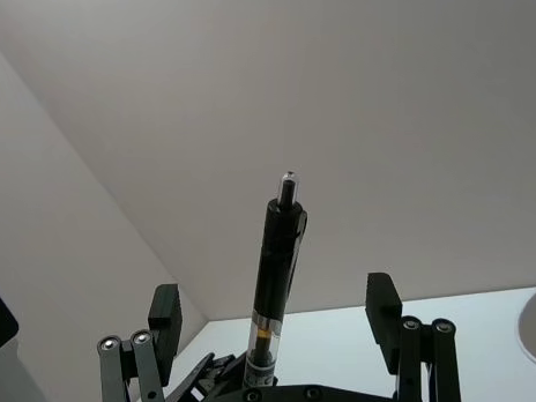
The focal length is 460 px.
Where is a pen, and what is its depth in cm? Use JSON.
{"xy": [285, 218], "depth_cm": 14.3}
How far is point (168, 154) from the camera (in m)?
0.676
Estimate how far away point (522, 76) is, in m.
0.360
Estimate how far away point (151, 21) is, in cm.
54.9
